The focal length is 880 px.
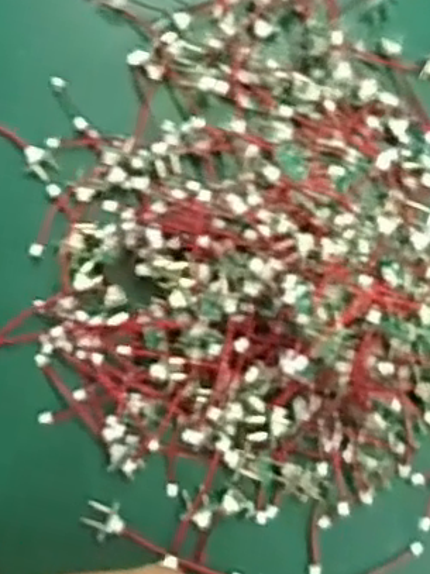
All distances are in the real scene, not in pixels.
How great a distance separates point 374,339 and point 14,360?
15.0cm

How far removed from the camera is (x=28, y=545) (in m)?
0.366

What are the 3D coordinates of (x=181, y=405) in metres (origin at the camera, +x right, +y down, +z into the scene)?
(-0.014, 0.049, 0.369)

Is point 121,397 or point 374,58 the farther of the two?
point 374,58

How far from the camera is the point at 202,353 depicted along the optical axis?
1.157ft

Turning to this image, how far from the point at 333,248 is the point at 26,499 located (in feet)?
0.541

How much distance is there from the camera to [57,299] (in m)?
0.374

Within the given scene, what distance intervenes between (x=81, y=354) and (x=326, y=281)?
0.348ft

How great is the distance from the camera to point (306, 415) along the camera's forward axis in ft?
1.214

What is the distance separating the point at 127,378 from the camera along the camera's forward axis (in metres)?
0.368

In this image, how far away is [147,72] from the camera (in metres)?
0.401

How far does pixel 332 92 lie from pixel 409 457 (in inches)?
6.33

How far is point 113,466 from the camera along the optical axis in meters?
0.365

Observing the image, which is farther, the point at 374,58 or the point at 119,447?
the point at 374,58

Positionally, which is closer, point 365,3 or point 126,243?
point 126,243

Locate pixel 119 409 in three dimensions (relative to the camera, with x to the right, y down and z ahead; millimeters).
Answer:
(-40, 51, 363)

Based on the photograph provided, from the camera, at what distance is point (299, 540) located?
371 millimetres

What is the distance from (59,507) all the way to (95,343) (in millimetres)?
70

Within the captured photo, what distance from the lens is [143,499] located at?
367 mm

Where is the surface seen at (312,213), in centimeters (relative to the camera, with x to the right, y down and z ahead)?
(3.8, -2.9, 35.5)

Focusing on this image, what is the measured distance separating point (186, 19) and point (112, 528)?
228mm
